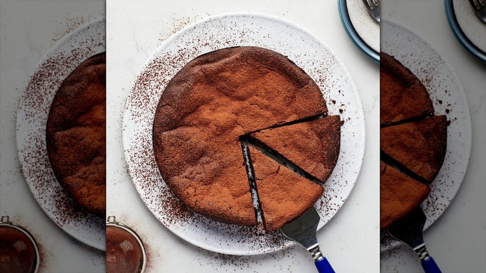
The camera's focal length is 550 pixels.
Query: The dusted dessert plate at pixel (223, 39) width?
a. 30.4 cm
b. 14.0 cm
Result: a
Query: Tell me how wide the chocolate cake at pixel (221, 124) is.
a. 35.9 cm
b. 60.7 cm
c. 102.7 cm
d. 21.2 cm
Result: d
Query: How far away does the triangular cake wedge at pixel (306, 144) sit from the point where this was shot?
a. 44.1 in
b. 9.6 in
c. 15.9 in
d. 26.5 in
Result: d
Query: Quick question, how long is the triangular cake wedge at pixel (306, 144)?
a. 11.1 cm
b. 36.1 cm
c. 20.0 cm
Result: a
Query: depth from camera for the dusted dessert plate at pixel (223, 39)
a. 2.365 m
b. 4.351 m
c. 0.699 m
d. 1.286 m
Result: c
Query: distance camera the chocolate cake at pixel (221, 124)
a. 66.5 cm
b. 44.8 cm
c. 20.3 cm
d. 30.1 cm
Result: a
